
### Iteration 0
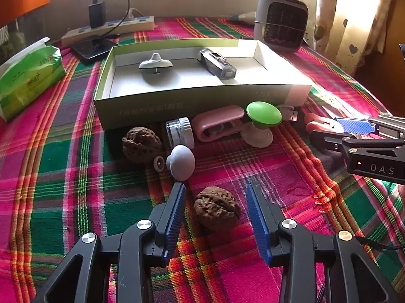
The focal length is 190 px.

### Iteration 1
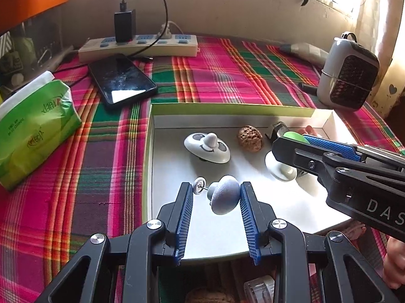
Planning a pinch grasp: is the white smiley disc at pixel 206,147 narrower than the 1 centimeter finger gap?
No

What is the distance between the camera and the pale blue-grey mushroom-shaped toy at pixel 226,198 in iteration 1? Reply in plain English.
Looks like 10.9 centimeters.

